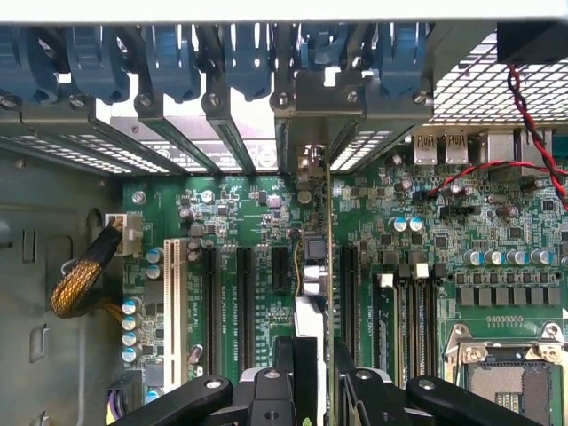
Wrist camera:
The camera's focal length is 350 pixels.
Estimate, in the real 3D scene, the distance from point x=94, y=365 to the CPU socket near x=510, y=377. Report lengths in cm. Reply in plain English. Going straight from point x=94, y=365 to the CPU socket near x=510, y=377 covers 24.1 cm.
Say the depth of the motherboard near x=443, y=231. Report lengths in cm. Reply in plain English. The motherboard near x=443, y=231 appears at a camera distance of 21.2 cm.
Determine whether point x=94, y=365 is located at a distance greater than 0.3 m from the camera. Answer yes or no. No
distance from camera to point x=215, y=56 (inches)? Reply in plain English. The camera is separated from point x=215, y=56 by 3.9 in.
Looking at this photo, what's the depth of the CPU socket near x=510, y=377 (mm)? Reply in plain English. The z-distance from the camera to the CPU socket near x=510, y=377 is 207 mm.
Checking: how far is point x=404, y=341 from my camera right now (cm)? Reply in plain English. The distance from the camera to point x=404, y=341 is 20.9 cm.
